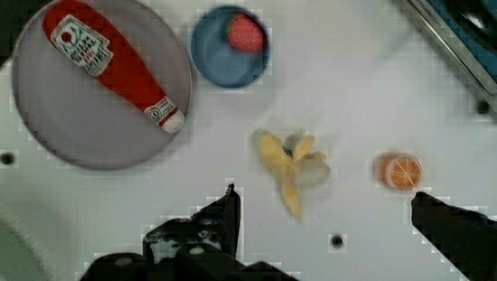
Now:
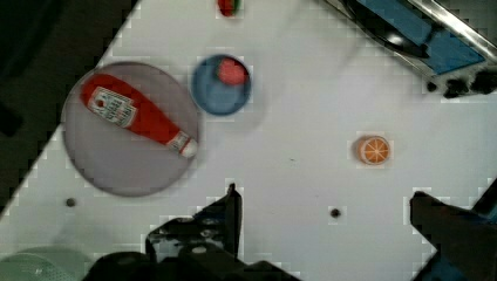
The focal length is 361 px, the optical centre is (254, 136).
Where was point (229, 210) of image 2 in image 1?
on the gripper
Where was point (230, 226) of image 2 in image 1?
on the gripper
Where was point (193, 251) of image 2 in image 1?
on the gripper
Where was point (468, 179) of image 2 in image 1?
out of view
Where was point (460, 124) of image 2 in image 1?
out of view
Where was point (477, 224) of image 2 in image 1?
on the gripper
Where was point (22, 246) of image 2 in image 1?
out of view
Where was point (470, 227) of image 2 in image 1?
on the gripper
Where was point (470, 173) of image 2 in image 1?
out of view
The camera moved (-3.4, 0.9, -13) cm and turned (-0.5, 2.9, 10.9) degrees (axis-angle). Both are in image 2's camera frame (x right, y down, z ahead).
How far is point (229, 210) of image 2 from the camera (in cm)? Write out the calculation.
Same point in image 1: it moves with the camera, so can't triangulate
Estimated depth ≈ 13.2 cm
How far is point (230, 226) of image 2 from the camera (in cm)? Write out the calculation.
Same point in image 1: it moves with the camera, so can't triangulate
Estimated depth ≈ 12.0 cm
